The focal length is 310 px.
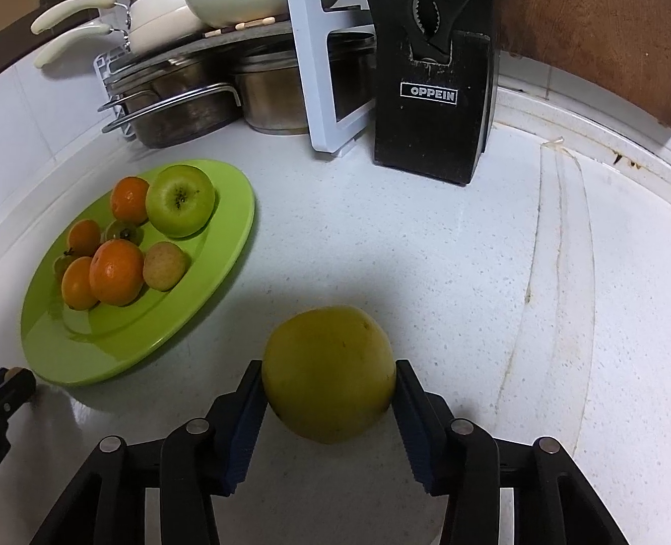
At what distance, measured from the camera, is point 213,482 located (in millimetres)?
58

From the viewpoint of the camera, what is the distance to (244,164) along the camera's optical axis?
275 mm

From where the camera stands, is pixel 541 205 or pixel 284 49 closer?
pixel 541 205

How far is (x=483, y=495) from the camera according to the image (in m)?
0.05

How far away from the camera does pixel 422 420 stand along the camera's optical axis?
3.05 inches

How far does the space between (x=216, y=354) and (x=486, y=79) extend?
0.23 metres

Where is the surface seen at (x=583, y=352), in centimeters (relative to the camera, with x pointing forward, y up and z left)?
(12.3, -4.2, -13.4)

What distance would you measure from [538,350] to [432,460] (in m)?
0.10

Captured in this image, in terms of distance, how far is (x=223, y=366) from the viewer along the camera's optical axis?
141 mm

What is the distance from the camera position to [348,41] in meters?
0.23

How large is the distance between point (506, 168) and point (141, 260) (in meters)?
0.29

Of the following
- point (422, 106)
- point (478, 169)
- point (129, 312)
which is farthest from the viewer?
point (478, 169)

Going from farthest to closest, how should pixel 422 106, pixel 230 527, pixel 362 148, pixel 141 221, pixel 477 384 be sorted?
pixel 362 148
pixel 141 221
pixel 422 106
pixel 477 384
pixel 230 527

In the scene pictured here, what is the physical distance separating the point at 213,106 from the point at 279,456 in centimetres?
38.0

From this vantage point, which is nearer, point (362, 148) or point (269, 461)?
point (269, 461)

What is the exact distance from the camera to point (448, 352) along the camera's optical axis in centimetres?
13.6

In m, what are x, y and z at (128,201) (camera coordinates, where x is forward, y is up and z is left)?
(0.200, 0.058, 0.162)

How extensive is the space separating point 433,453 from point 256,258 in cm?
15.3

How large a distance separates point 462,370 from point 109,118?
583 mm

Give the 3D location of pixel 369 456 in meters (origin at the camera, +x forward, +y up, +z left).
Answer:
(0.109, -0.074, -0.014)

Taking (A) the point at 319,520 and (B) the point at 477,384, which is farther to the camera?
(B) the point at 477,384

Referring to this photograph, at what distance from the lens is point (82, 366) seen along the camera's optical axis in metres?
0.13

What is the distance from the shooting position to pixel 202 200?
0.606ft
